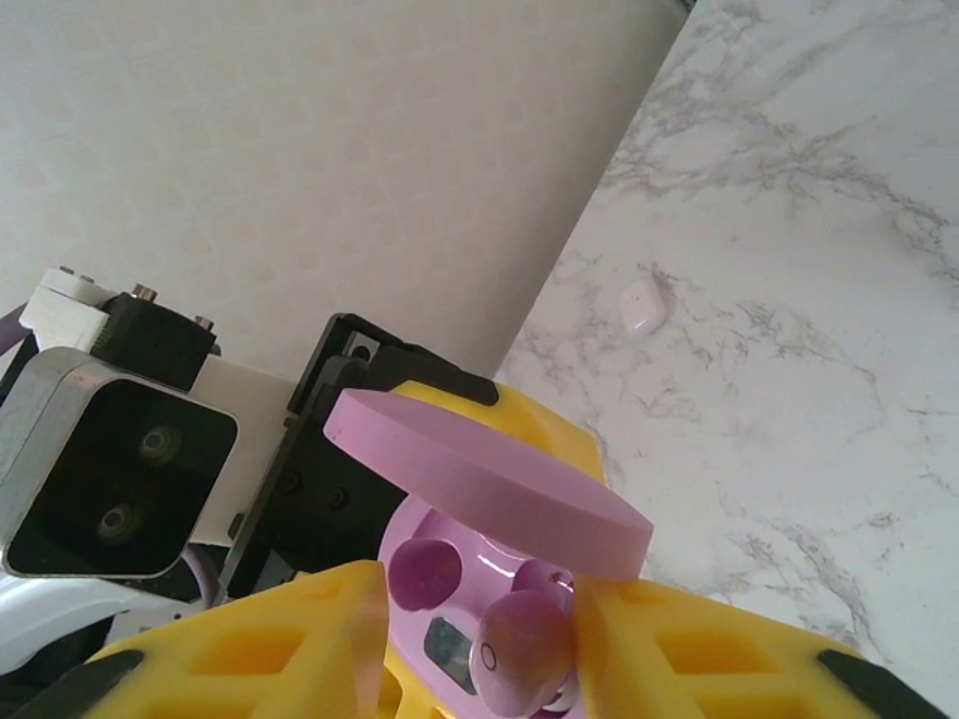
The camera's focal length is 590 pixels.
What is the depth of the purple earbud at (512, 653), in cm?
9.2
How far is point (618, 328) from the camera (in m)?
0.606
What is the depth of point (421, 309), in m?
0.757
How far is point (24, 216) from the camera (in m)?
0.546
